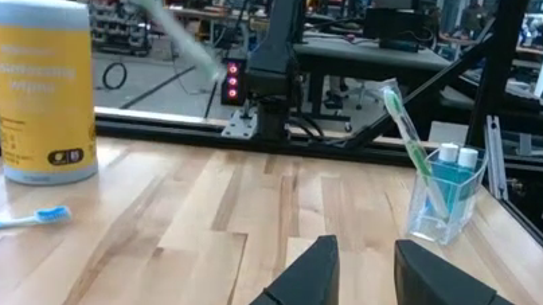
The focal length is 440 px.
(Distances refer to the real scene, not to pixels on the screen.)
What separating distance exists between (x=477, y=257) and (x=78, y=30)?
46.4 cm

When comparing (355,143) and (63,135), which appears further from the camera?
(355,143)

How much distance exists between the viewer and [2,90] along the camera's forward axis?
47.3cm

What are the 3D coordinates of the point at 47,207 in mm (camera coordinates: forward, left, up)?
(451, 216, -55)

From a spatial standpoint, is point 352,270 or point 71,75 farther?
point 71,75

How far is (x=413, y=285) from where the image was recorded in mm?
84

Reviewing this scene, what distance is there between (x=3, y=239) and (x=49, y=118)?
0.135m

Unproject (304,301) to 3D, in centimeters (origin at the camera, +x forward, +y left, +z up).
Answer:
(7.1, -0.6, -2.5)

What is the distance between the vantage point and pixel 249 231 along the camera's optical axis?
0.408m

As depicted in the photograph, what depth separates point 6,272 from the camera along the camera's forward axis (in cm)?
36.0

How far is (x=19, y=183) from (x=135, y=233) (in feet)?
0.582

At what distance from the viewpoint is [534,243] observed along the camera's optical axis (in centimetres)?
44.8

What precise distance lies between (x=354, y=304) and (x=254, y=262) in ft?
0.298

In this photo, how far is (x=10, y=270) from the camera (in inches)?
14.25

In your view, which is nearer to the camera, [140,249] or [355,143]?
[140,249]

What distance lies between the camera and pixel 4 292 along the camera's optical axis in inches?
13.38

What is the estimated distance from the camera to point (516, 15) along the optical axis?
26.10 inches

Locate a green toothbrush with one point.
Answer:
(405, 124)
